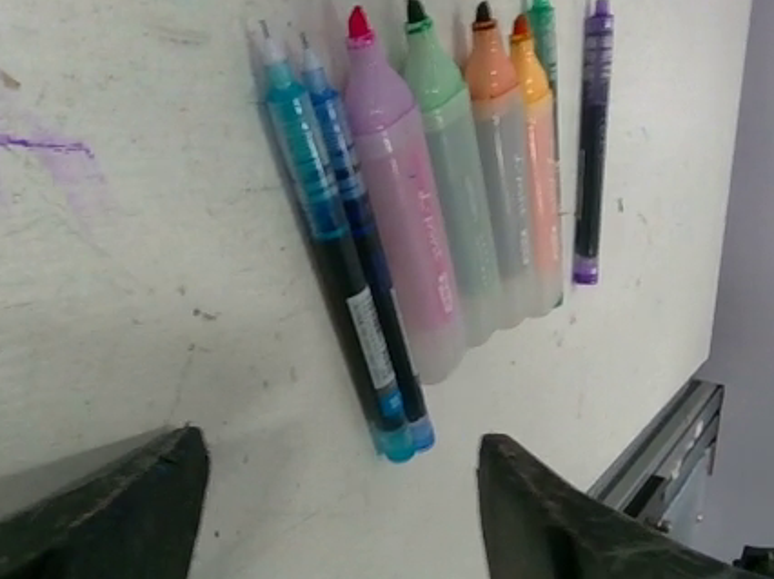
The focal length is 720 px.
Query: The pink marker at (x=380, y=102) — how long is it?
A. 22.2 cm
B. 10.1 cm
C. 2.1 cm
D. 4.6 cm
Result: B. 10.1 cm
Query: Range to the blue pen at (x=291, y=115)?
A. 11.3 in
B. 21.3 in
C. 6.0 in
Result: C. 6.0 in
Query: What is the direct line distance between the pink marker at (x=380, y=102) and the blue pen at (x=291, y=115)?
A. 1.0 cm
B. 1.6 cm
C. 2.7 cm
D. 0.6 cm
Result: C. 2.7 cm
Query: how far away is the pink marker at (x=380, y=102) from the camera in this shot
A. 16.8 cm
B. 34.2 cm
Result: A. 16.8 cm
